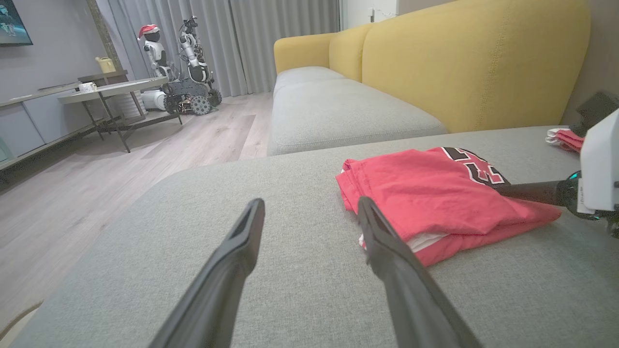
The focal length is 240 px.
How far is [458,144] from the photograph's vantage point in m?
0.47

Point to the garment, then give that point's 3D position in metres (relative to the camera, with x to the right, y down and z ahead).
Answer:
[425,193], at (0.142, 0.011, 0.287)

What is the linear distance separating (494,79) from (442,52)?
223 millimetres

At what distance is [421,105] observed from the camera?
0.92 m

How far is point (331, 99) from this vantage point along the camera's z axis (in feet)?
3.24

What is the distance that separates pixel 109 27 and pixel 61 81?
4.149 ft

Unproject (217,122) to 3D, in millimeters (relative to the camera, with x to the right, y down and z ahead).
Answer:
(-888, -606, 2302)

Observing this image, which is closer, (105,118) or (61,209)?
(61,209)

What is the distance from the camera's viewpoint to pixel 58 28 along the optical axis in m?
2.11

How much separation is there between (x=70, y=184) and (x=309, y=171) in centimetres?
174.0

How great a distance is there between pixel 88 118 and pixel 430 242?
2842 millimetres

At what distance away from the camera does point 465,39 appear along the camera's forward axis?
66.7cm

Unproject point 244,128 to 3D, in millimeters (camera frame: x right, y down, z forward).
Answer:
(-553, -482, 2045)

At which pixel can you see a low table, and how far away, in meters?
(111, 92), 1.639 meters

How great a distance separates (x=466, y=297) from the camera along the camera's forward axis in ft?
0.69

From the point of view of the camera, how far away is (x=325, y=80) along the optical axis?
1.58 meters

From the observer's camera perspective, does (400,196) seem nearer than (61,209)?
Yes

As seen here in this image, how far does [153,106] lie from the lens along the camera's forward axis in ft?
10.00

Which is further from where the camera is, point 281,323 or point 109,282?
point 109,282
